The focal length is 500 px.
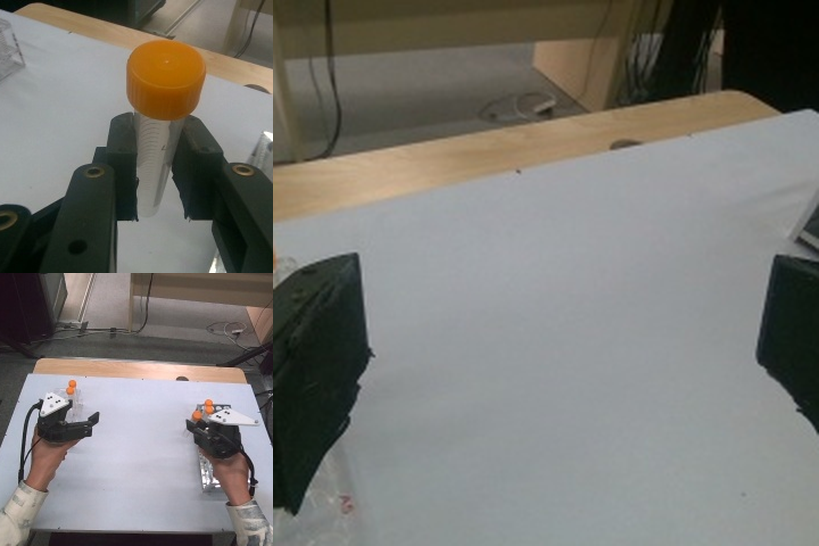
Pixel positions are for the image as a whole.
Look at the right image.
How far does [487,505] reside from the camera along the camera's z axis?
0.716ft

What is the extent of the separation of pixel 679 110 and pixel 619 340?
39.6 centimetres

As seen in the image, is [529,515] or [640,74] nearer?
[529,515]

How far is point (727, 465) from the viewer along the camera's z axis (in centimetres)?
25.3

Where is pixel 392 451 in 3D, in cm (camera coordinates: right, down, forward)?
(-7.3, 8.5, 22.8)

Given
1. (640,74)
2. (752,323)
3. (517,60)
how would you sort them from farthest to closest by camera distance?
1. (517,60)
2. (640,74)
3. (752,323)

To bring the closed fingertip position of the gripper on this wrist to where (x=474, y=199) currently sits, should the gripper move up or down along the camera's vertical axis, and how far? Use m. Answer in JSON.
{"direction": "up", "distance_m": 0.059}

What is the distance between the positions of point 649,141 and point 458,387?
371 mm

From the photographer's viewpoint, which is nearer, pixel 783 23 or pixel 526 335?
pixel 526 335

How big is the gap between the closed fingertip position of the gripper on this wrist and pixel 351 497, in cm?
16.3

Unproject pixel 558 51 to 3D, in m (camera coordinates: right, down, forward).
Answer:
(0.051, -0.946, 2.109)

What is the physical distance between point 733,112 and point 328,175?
0.475m

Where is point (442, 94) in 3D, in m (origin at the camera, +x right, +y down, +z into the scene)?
(-0.426, -0.733, 2.000)

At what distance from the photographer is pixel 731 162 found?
481 millimetres

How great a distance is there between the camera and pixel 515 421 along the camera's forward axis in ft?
0.821

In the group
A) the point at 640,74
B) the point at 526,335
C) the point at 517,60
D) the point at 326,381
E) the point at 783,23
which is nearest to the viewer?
the point at 326,381

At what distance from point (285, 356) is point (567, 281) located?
26.9 centimetres

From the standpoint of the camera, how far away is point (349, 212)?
347 mm

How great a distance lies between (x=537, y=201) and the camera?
1.281ft

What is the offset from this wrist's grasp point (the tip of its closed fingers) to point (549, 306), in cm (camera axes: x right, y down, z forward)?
(0.0, 1.9, 20.1)

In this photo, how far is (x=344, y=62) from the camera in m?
2.103

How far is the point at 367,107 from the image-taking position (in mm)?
1831

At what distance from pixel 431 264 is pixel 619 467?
16.9 cm

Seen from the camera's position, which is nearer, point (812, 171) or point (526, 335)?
point (526, 335)

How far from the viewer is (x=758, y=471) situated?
0.831ft

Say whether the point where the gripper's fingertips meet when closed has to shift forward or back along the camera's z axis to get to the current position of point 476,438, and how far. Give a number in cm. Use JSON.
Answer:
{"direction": "forward", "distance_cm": 12.9}

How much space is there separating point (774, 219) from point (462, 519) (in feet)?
1.124
